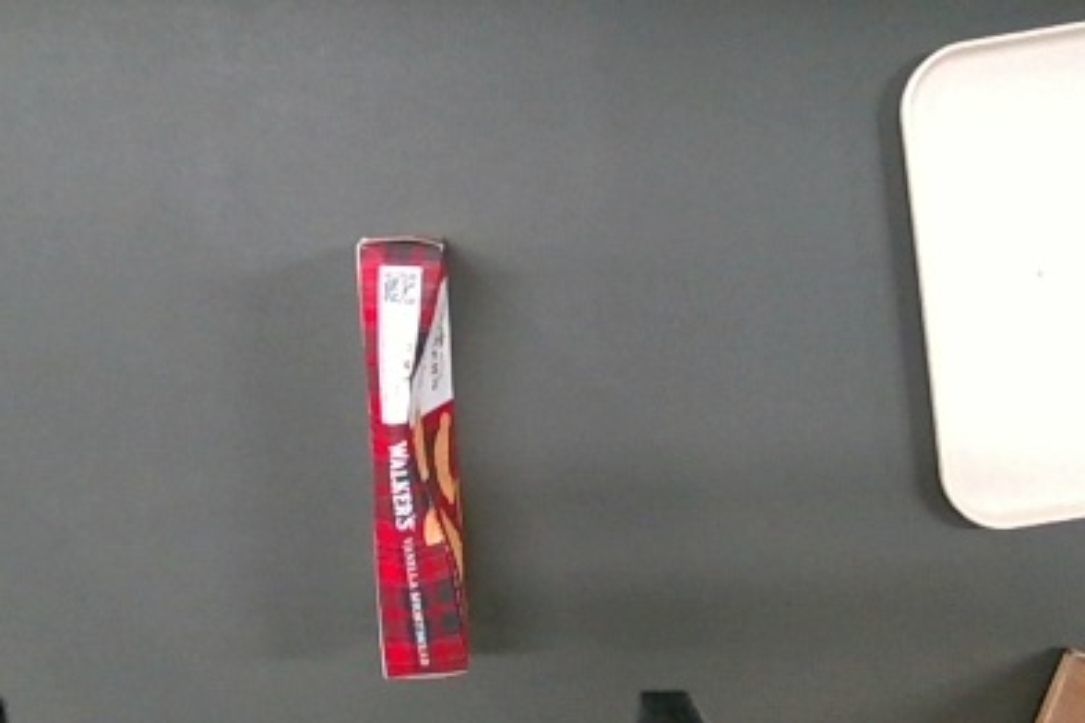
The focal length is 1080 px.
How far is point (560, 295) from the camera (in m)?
0.598
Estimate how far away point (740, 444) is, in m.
0.604
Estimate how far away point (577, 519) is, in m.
0.612
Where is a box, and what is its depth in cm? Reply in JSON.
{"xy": [402, 272], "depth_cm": 50.2}
